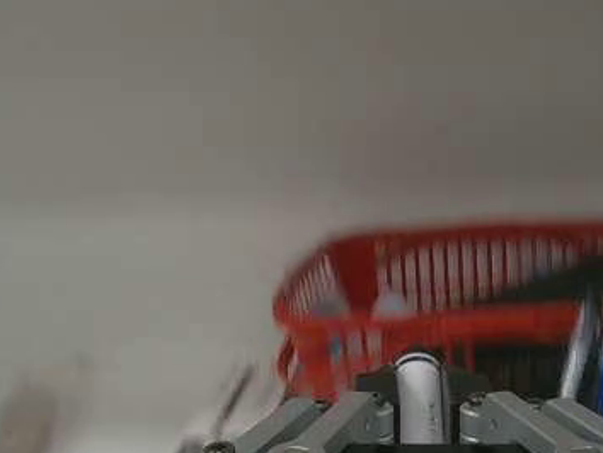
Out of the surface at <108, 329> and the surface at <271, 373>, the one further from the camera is the surface at <108, 329>.
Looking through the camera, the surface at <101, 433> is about 50.5 centimetres away.
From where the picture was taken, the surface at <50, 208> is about 59.7 centimetres away.
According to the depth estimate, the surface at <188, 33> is 52.1 centimetres from the camera.
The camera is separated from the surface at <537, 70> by 45.8 centimetres.
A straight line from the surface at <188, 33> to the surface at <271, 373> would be 26.6 centimetres long.
